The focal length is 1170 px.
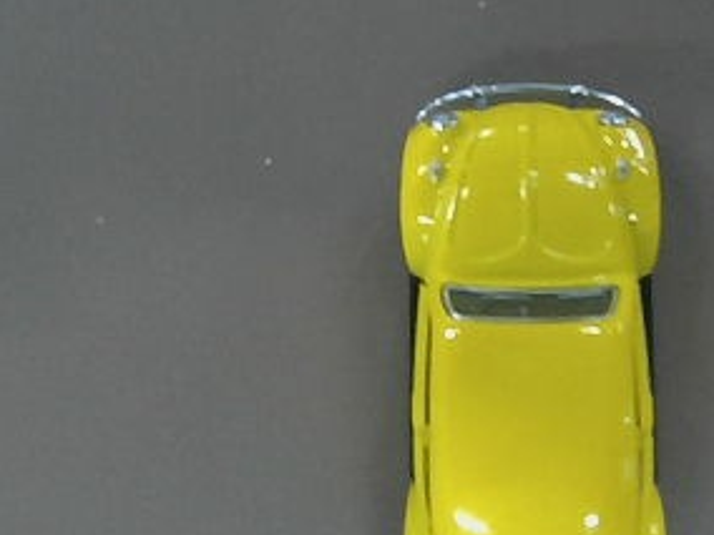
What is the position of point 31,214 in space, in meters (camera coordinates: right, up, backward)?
(-0.067, 0.011, -0.246)

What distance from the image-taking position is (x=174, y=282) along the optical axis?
0.242m

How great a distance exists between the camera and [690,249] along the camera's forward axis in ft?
0.752

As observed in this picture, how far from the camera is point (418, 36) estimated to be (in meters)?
0.236

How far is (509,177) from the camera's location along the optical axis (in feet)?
0.688

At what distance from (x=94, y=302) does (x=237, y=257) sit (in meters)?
0.031

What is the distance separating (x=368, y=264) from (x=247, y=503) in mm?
53

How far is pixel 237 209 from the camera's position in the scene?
24.0cm

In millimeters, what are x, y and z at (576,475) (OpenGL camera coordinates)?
(37, -35, -199)

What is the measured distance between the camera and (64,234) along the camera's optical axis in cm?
24.5

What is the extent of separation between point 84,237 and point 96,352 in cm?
2.4

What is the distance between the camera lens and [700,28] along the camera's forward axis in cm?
22.9

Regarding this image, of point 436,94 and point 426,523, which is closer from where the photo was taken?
point 426,523

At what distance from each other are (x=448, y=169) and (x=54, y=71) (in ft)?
0.294

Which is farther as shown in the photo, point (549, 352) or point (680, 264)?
point (680, 264)

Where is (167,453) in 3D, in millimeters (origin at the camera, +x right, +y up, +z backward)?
(-38, -37, -241)

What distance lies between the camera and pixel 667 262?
23.0cm

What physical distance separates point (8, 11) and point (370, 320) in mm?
101

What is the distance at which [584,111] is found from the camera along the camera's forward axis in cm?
22.1

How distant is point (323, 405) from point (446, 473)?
0.043m

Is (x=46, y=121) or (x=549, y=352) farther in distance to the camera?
(x=46, y=121)
